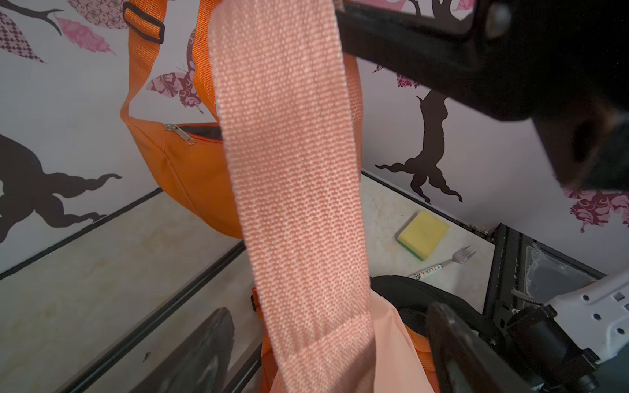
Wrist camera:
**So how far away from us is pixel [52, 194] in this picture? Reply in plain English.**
Maybe 48.9 cm.

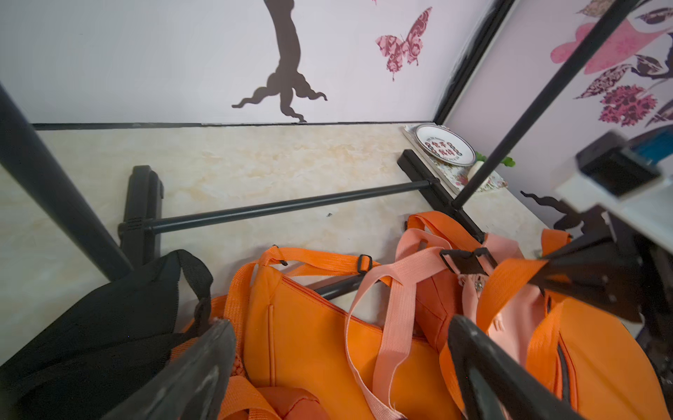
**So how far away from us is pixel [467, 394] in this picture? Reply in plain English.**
Maybe 8.3 cm.

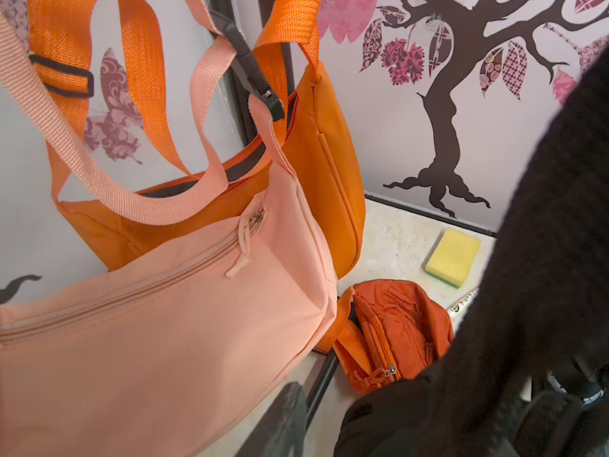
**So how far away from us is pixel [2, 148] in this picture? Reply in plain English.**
Maybe 52.7 cm.

